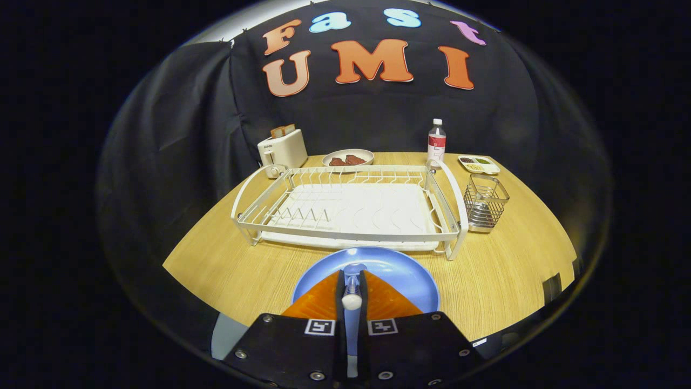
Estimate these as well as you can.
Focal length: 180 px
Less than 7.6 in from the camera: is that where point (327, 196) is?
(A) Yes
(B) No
(B)
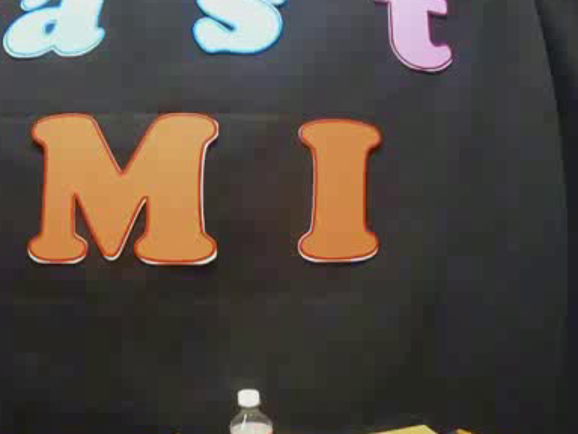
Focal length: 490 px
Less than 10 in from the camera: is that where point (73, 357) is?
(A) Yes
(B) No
(B)
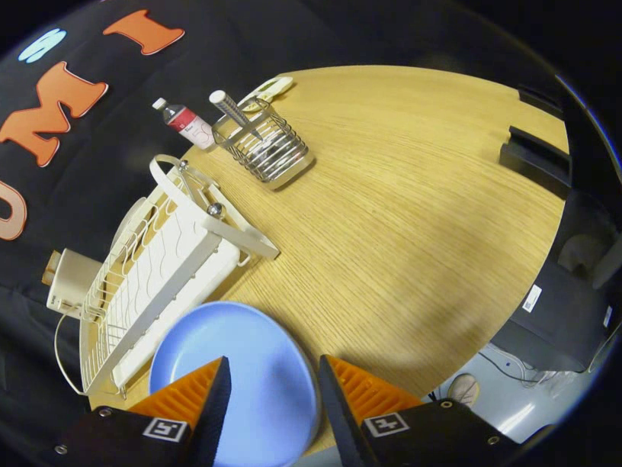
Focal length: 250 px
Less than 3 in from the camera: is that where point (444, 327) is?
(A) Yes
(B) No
(B)
